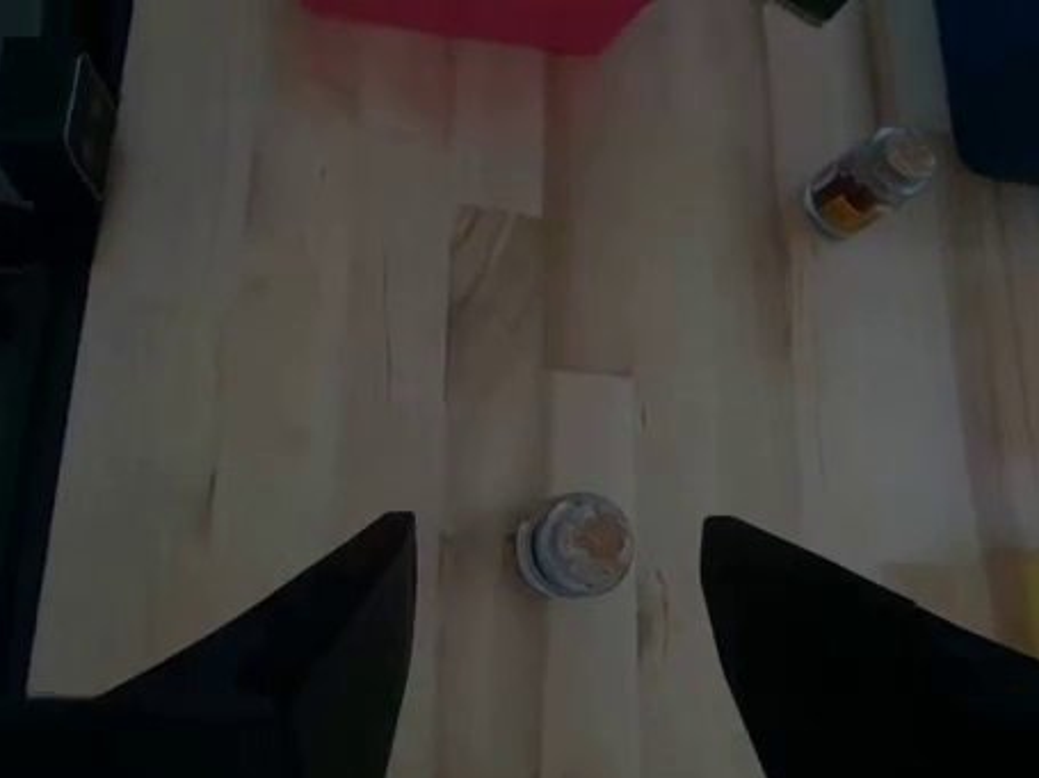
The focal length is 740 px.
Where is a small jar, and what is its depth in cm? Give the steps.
Position in the image: (871, 181)
Endpoints: (851, 151), (890, 210)
Span in pixels = √((890 − 851)² + (210 − 151)²) = 71 px
Real span ≈ 3.6 cm
Distance = focal length × real span / span in pixels = 740 × 3.6 / 71 = 37.5 cm
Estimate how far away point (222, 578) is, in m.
0.290
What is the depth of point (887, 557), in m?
0.379
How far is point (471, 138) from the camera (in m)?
0.364
